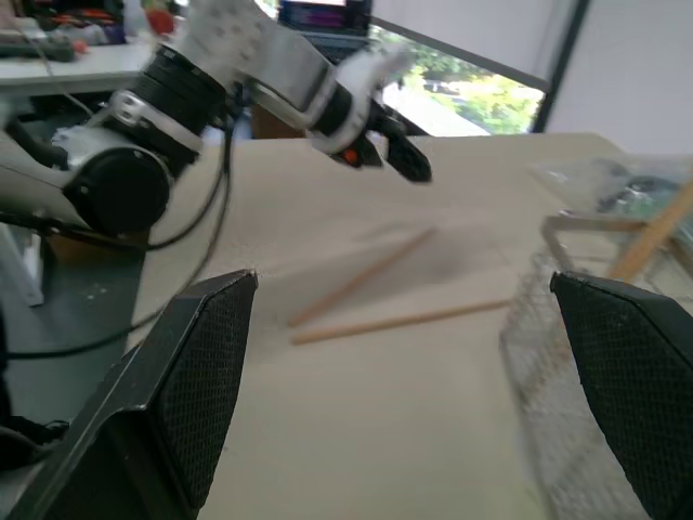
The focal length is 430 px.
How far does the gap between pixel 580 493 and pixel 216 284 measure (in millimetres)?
294

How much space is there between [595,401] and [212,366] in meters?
0.075

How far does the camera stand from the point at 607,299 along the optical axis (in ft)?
0.267

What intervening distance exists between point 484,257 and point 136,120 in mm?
375

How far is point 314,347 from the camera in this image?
1.214 ft

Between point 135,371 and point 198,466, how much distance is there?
0.77 inches

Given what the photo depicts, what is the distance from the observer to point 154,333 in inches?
2.70

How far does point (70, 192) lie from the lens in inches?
10.25

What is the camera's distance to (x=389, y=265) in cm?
46.4

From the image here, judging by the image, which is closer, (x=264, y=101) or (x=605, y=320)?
(x=605, y=320)

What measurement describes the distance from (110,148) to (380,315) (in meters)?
0.260

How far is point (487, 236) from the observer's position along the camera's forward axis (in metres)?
0.521

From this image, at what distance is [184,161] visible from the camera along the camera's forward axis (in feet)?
1.011

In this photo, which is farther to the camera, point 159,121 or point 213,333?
point 159,121

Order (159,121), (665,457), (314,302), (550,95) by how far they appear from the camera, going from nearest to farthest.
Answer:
(665,457) → (159,121) → (314,302) → (550,95)

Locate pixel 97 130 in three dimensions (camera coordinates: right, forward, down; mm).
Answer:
(-160, 280, -85)

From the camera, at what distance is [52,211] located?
269mm

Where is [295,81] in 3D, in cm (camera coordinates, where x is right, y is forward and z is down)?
(-3.4, 32.9, -13.7)

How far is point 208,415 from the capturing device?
0.072 meters

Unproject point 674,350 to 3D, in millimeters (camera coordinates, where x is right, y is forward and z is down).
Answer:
(51, 64, 14)

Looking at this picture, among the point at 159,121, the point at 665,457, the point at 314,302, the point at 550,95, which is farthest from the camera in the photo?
the point at 550,95

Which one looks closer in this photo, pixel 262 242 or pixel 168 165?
pixel 168 165

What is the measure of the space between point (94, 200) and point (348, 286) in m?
0.243
